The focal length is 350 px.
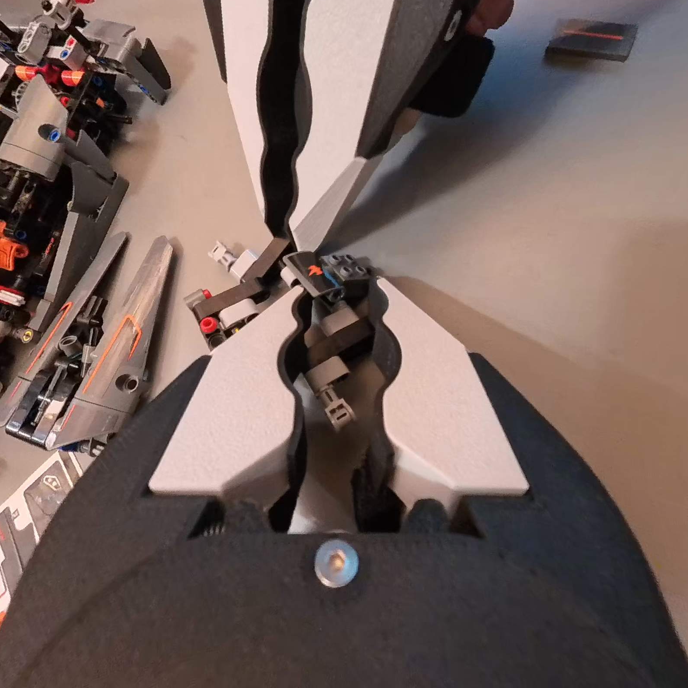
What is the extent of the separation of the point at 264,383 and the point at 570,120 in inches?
6.61

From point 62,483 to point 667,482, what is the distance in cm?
24.6

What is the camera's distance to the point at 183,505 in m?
0.06

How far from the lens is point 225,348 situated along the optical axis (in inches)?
3.75

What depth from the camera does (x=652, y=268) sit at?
13.0cm

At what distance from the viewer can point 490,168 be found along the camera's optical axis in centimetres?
14.9

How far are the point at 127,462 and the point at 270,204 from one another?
0.348ft

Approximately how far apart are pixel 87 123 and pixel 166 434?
0.22 meters

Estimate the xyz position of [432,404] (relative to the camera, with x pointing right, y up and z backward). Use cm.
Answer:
(2.0, -1.3, -8.1)

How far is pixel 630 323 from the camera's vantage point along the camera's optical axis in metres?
0.13

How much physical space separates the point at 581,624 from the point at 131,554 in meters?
0.06

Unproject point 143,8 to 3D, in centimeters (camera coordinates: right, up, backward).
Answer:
(-13.8, 23.0, -22.0)

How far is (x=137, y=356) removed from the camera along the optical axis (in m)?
0.16

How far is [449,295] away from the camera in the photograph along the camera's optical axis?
145 mm

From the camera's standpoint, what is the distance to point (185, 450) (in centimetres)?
7.0

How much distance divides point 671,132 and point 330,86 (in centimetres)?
14.1

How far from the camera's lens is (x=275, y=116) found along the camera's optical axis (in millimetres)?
118

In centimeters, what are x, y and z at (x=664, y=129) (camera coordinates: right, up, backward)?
(12.8, 8.6, -13.6)
